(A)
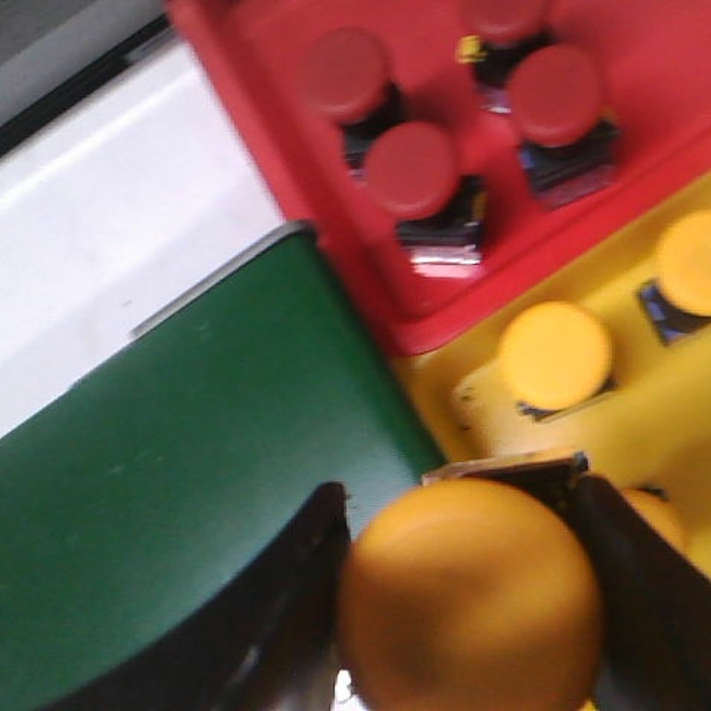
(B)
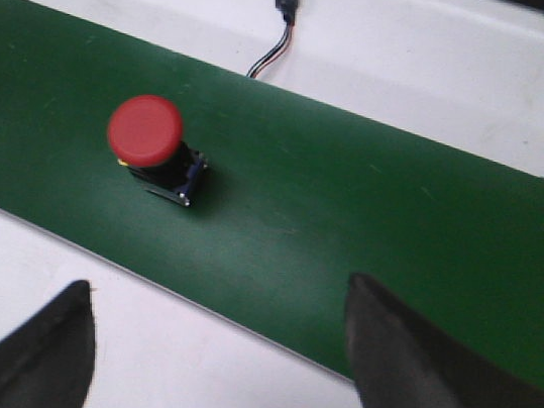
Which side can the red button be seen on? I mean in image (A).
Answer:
Right
